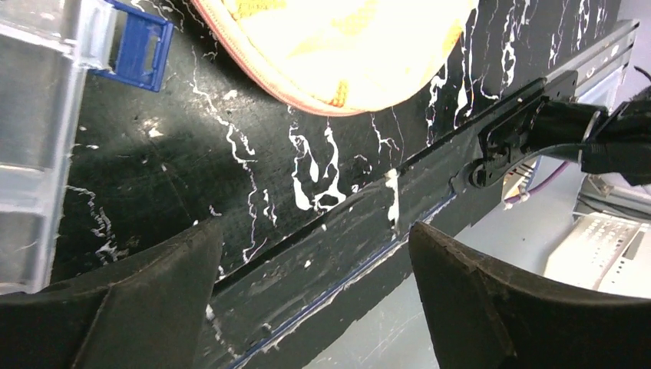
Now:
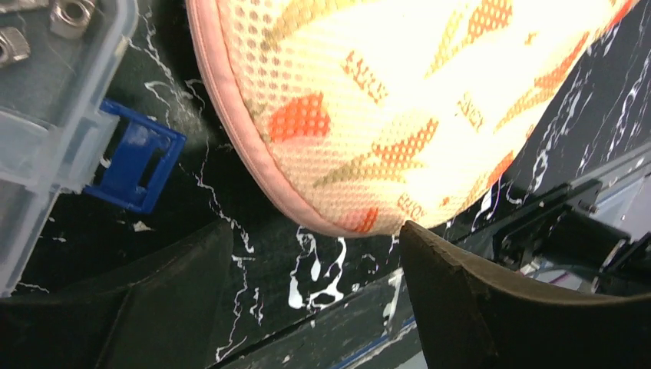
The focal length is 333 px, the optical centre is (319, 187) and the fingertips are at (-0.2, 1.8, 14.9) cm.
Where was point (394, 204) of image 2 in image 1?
[361, 74]
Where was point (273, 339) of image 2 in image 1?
[291, 243]
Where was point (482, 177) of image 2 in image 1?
[436, 45]
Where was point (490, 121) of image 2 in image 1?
out of view
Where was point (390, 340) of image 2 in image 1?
[400, 242]
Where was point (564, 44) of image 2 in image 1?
out of view
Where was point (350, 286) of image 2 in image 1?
[350, 187]
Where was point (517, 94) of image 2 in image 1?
out of view
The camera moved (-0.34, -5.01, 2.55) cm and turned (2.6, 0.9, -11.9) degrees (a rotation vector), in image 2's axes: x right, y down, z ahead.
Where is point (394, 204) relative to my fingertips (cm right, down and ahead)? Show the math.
Same point in image 1: (361, 74)
Lens distortion: small
Without the rotation = (361, 74) rotated by (-2.6, -0.9, 11.9) degrees = (376, 101)
Disparity in y = 101 - 204 = -103 px
Pixels from centre = 101 - 187 = -86 px
Depth = (focal length * move down - pixels from centre * move ahead) / disparity = (333 * (-5.01) - (-86) * 2.55) / (-103) = (-1668.33 - (-219.3)) / (-103) = -1449.03 / (-103) = 14.1 cm
Right of the camera = (x - centre x) * depth / focal length = (394 - 319) * 14.1 / 333 = 3.2 cm
Down from the camera = (y - centre y) * depth / focal length = (204 - 187) * 14.1 / 333 = 0.7 cm
Offset = (right, down, depth) - fingertips = (3.2, 0.7, 14.1) - (-0.2, 1.8, 14.9) = (3.4, -1.1, -0.8) cm
Between the fingers? maybe
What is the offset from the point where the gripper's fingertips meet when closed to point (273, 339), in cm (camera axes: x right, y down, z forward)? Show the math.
Same point in image 1: (291, 243)
Lens distortion: small
Without the rotation = (291, 243) rotated by (-2.6, -0.9, 11.9) degrees = (273, 251)
Disparity in y = 251 - 339 = -88 px
Pixels from centre = 251 - 187 = 64 px
Depth = (focal length * move down - pixels from centre * move ahead) / disparity = (333 * (-5.01) - 64 * 2.55) / (-88) = (-1668.33 - 163.2) / (-88) = -1831.53 / (-88) = 20.8 cm
Right of the camera = (x - centre x) * depth / focal length = (273 - 319) * 20.8 / 333 = -2.9 cm
Down from the camera = (y - centre y) * depth / focal length = (339 - 187) * 20.8 / 333 = 9.5 cm
Offset = (right, down, depth) - fingertips = (-2.9, 9.5, 20.8) - (-0.2, 1.8, 14.9) = (-2.7, 7.7, 5.9) cm
Between the fingers? no
